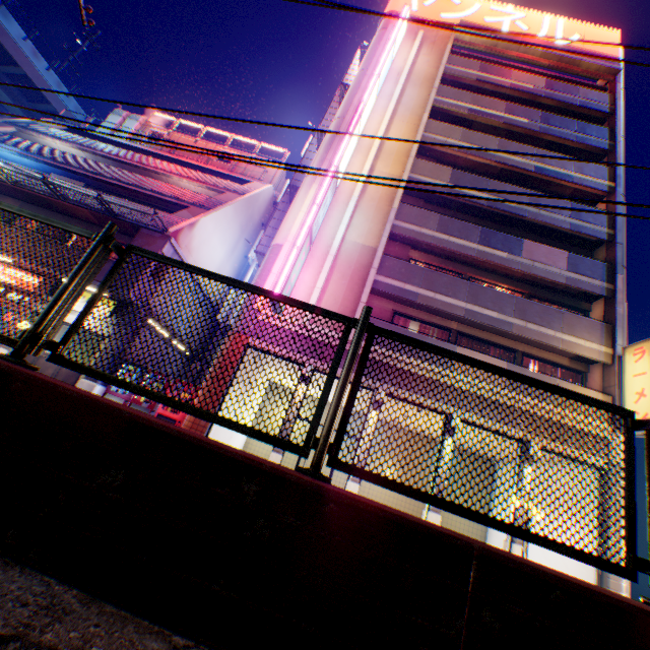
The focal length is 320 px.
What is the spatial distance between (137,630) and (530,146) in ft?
74.8

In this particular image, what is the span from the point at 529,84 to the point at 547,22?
697cm

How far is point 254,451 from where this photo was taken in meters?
18.4

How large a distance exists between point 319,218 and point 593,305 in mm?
13506

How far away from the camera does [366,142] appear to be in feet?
56.9

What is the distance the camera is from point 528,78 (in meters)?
19.6

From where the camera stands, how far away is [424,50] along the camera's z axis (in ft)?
67.6

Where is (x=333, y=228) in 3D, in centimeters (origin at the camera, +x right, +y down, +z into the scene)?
(40, -453, 1518)

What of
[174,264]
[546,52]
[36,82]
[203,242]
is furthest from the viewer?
[36,82]

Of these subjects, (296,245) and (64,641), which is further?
(296,245)

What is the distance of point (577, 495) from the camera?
1248 cm

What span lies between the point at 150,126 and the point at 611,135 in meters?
31.2

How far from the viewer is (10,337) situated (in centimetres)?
259

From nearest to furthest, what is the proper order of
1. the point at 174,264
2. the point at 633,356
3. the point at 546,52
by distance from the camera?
the point at 174,264, the point at 633,356, the point at 546,52

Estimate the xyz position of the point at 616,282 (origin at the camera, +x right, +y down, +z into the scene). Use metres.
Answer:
(12.81, -1.85, 14.26)

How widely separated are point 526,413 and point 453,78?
66.2ft

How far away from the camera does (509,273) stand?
15672 millimetres

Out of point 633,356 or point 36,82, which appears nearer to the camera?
point 633,356

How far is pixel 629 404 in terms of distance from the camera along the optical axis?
38.0 ft

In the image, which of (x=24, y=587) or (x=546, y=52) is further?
(x=546, y=52)

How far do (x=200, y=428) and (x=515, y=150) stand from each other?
20.3 meters

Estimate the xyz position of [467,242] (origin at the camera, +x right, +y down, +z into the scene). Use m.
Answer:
(6.57, -3.81, 14.95)

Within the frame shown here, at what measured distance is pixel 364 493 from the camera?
17.8 m
